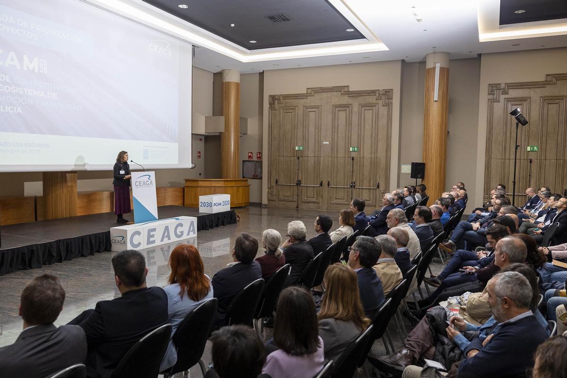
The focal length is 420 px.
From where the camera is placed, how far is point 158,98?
9398 millimetres

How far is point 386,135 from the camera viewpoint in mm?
12188

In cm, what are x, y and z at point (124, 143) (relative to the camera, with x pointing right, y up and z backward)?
(-318, 92, -848)

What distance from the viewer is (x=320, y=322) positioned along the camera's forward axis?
6.84 ft

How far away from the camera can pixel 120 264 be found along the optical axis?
2.14 meters

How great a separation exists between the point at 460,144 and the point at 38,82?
33.5ft

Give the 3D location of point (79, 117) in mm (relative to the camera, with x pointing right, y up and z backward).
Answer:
(-3617, 1270, -7492)

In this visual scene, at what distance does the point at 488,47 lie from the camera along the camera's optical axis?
34.4 ft

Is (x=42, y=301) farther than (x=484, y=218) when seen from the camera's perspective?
No

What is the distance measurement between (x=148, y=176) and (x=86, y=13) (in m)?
3.21

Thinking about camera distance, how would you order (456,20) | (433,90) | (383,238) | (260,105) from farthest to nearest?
(260,105)
(433,90)
(456,20)
(383,238)

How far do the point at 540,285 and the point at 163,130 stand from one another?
8.10m

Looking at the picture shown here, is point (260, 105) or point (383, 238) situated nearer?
point (383, 238)

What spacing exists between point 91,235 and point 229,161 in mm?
7216

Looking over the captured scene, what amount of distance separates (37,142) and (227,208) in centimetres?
424

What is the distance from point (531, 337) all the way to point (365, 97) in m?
11.1

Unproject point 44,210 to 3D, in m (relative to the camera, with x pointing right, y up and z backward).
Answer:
(-4.57, -0.42, -8.07)

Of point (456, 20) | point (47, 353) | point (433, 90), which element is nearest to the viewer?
point (47, 353)

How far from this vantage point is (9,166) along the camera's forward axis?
637cm

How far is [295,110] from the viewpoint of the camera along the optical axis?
43.7ft

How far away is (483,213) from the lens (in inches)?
303

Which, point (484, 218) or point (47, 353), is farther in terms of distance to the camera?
point (484, 218)

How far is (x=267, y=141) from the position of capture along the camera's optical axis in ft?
45.0
